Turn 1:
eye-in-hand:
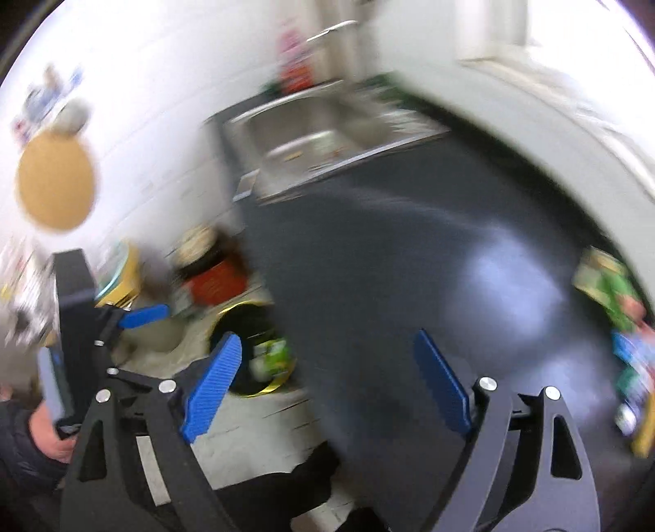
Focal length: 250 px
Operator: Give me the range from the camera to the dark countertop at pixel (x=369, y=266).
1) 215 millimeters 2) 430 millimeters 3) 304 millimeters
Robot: 3) 304 millimeters
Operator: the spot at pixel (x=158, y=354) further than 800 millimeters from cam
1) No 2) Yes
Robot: 2) Yes
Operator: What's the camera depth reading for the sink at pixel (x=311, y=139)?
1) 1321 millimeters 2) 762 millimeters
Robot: 2) 762 millimeters
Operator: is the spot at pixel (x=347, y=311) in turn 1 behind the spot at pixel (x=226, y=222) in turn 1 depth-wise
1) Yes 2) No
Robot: 2) No
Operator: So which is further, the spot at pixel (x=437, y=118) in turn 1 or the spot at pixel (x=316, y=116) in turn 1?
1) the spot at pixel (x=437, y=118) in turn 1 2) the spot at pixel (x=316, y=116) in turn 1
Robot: 2) the spot at pixel (x=316, y=116) in turn 1
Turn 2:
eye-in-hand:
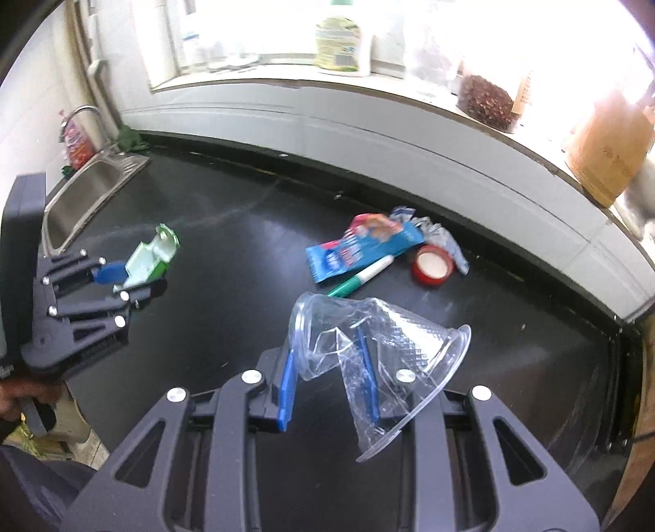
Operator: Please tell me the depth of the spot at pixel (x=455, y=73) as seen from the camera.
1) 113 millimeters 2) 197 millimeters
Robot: 2) 197 millimeters
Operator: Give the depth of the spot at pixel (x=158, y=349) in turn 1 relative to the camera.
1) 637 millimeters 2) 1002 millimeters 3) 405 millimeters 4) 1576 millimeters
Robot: 2) 1002 millimeters
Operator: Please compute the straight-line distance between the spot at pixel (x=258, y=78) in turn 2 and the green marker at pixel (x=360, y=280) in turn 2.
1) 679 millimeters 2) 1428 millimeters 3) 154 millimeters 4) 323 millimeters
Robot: 4) 323 millimeters
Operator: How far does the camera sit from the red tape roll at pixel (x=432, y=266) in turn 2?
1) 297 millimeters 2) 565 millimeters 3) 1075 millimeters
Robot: 1) 297 millimeters
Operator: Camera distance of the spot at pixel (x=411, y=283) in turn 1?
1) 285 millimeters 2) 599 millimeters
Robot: 1) 285 millimeters
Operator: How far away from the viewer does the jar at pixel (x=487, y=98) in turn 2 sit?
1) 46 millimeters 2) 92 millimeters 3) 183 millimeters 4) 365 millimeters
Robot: 3) 183 millimeters
